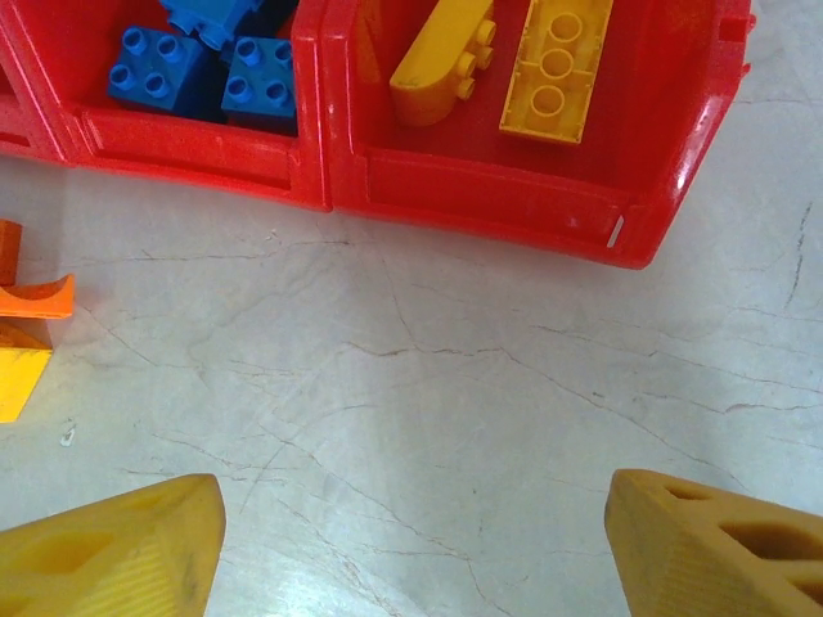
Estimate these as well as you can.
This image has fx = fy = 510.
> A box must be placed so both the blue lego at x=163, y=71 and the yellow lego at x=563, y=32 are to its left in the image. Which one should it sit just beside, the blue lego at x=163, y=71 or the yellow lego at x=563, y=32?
the yellow lego
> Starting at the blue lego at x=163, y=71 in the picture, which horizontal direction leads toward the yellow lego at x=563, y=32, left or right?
right
